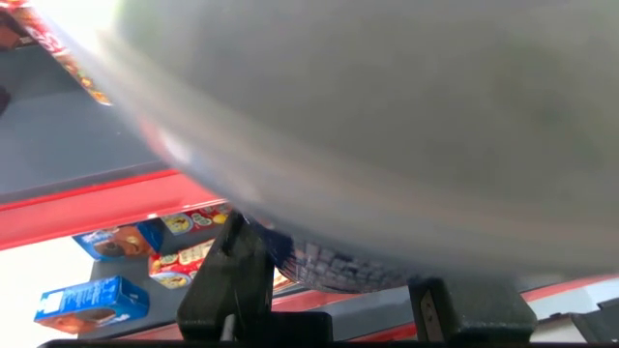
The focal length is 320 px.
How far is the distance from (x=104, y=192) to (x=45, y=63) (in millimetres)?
229

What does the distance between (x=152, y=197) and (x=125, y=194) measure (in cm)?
2.0

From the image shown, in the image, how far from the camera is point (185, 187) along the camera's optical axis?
25.6 centimetres

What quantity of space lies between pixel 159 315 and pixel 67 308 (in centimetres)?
14.7

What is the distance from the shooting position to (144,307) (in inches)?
22.77

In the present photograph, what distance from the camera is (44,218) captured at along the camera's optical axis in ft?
0.812

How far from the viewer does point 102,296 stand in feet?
1.671

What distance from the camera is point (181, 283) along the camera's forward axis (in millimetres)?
618

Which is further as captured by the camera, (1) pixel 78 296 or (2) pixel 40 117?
(1) pixel 78 296

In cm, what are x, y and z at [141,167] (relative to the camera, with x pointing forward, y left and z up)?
(25.5, 13.6, 0.8)

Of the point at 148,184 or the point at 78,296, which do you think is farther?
the point at 78,296

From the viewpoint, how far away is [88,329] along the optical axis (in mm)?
548

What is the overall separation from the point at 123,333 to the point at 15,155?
16.97 inches

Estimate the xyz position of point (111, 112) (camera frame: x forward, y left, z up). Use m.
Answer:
(0.300, 0.189, 0.062)

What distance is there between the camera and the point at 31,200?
24.3 centimetres

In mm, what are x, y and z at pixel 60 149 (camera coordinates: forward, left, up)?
(274, 218, 25)

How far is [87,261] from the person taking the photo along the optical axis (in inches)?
24.35

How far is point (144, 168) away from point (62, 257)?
1.773ft

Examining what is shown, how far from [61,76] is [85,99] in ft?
0.195

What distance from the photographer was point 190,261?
1.884 feet
